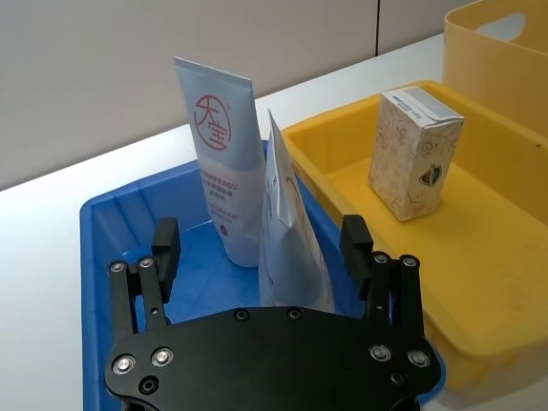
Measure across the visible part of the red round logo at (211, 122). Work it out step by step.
Actual size ≈ 3.6 cm
Edges: (202, 96), (222, 150)
Apparent size = √((222 - 202)² + (150 - 96)²) = 58 px
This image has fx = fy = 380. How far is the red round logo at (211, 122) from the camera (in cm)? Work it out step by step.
Depth = focal length · actual size / apparent size = 380 · 3.6 / 58 = 23.6 cm
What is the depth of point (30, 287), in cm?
35.0
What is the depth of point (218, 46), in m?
0.49
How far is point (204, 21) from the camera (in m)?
0.47
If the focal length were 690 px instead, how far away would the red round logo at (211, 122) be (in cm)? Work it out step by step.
Depth = focal length · actual size / apparent size = 690 · 3.6 / 58 = 42.8 cm
